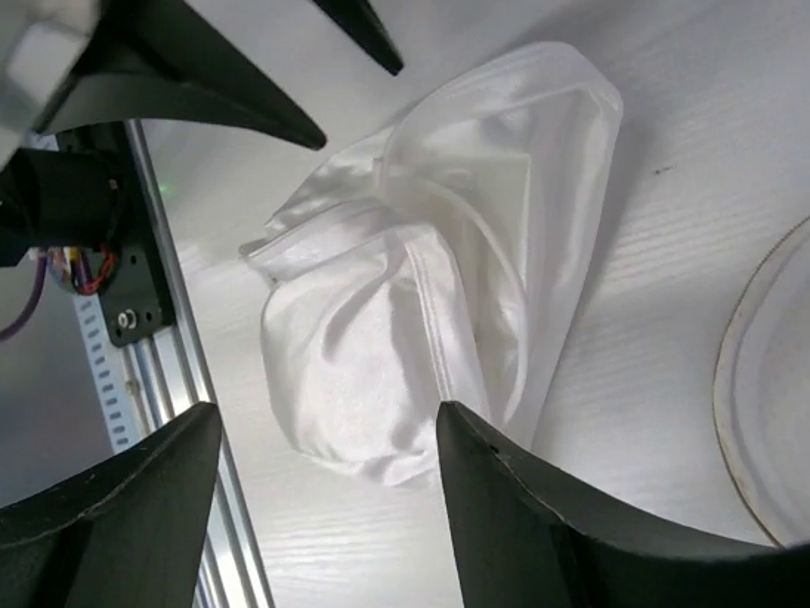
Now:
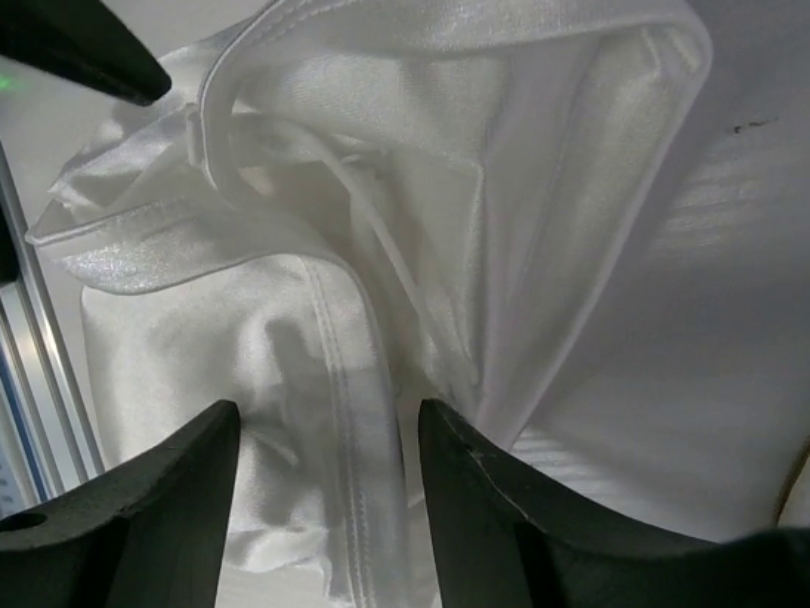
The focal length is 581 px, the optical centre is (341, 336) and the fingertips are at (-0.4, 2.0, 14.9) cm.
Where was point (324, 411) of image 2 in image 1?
[425, 347]
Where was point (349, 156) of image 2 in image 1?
[452, 187]
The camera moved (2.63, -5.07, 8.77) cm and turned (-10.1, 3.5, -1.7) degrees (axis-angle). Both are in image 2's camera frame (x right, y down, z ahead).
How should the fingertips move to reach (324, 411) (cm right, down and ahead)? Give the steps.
Match in image 1: (425, 347)
Lens distortion: small
Corrected for the turn = (425, 347) rotated by (10.1, -3.5, 1.7) degrees = (391, 246)
Shift in y = 246 − 411 = -165 px
Pixels from centre = 246 − 336 = -90 px
Depth = (focal length × move down − pixels from centre × move ahead) ÷ shift = (581 × (-5.07) − (-90) × 8.77) ÷ (-165) = (-2945.67 − (-789.3)) ÷ (-165) = -2156.37 ÷ (-165) = 13.1 cm
Right of the camera = (x − centre x) × depth ÷ focal length = (324 − 341) × 13.1 ÷ 581 = -0.4 cm
Down from the camera = (y − centre y) × depth ÷ focal length = (411 − 336) × 13.1 ÷ 581 = 1.7 cm
From the fingertips = (right, down, depth) − fingertips = (-0.4, 1.7, 13.1) − (-0.4, 2.0, 14.9) = (0.0, -0.3, -1.8) cm
Between the fingers? maybe
